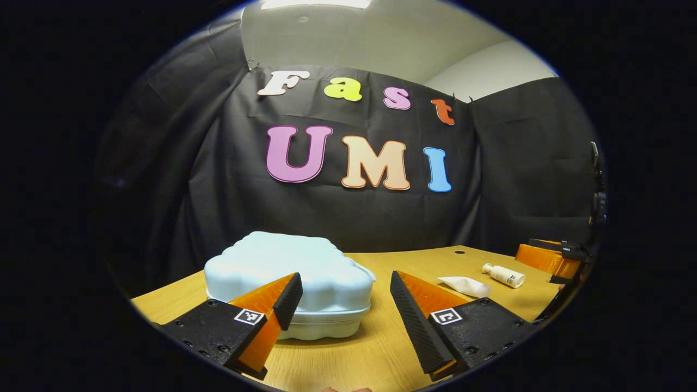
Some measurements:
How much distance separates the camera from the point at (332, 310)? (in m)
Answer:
around 0.164 m
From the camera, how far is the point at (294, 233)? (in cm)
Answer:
around 75.7 cm
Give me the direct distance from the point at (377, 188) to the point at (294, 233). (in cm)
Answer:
around 45.5 cm
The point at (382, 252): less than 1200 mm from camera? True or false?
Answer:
true
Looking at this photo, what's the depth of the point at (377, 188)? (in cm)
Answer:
around 81.2 cm
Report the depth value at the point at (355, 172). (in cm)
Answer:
around 79.3 cm
